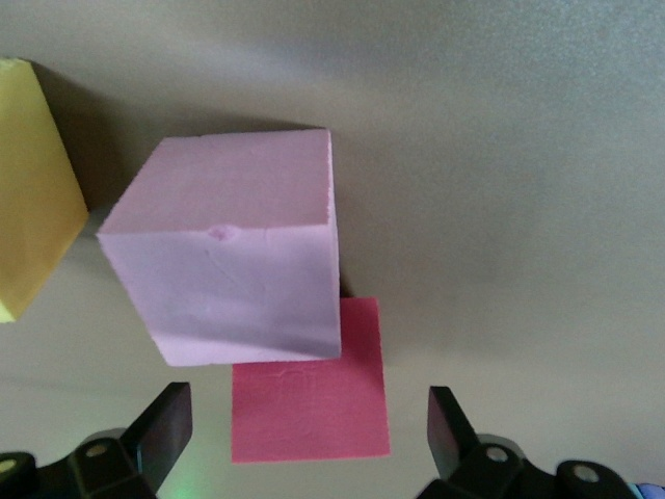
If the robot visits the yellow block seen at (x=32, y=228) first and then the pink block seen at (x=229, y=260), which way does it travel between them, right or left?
right
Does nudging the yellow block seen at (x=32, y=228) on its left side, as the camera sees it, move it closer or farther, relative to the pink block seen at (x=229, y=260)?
closer
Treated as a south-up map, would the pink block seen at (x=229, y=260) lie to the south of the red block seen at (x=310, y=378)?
yes
